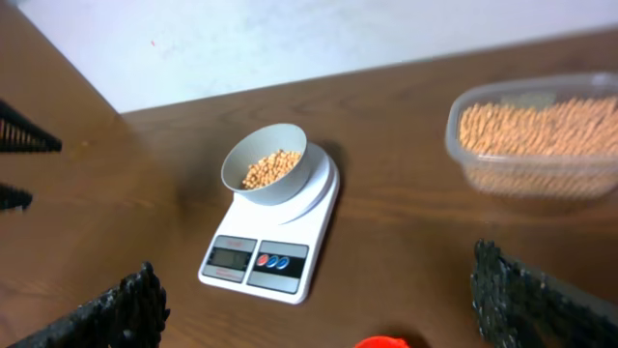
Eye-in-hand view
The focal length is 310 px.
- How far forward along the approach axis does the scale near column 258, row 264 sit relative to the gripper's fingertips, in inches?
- about 9 in
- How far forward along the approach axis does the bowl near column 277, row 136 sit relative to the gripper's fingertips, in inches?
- about 14 in
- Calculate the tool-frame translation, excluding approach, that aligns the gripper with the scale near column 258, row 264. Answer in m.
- left 0.06 m / down 0.18 m
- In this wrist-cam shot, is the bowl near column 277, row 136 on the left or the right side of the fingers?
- left
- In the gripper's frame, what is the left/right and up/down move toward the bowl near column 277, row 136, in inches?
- left 2 in / down 3 in
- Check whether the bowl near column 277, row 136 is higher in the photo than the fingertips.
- yes
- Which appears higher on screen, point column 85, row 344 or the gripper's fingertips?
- the gripper's fingertips
